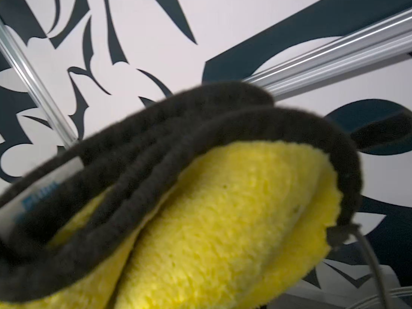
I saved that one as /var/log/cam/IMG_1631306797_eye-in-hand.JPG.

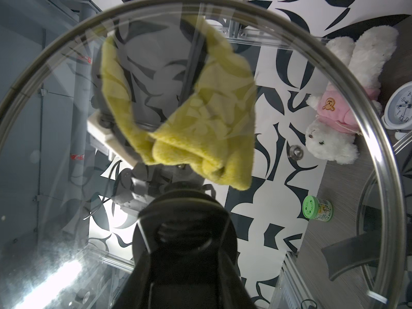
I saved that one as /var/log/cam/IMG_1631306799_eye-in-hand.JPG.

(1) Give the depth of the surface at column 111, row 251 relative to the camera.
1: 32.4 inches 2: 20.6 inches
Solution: 1
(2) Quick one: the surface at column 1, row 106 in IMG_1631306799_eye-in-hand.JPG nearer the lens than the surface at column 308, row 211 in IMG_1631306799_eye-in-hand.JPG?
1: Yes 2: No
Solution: 1
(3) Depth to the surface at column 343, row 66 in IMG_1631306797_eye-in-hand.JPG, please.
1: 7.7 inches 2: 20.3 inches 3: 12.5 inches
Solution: 3
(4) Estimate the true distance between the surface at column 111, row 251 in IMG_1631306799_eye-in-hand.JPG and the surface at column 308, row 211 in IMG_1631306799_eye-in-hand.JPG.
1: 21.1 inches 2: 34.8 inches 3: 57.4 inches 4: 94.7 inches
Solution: 2
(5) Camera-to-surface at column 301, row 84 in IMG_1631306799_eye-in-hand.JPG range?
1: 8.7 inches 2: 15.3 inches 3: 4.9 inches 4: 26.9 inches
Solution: 4
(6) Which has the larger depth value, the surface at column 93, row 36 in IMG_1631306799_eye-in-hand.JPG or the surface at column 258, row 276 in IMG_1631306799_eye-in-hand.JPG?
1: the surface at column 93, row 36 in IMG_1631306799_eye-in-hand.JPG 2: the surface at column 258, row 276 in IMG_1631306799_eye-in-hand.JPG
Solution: 2
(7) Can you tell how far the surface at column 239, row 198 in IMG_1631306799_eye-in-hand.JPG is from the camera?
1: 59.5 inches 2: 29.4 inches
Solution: 2
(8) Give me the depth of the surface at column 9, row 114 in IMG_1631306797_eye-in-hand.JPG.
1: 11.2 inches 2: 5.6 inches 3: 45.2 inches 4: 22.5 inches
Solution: 4
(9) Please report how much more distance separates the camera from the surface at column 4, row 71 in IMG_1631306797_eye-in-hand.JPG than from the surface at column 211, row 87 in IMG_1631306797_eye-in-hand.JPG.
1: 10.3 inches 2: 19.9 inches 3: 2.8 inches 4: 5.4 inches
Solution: 2
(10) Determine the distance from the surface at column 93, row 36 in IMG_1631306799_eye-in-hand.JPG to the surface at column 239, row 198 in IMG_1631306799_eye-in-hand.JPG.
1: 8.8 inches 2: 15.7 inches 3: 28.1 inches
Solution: 3
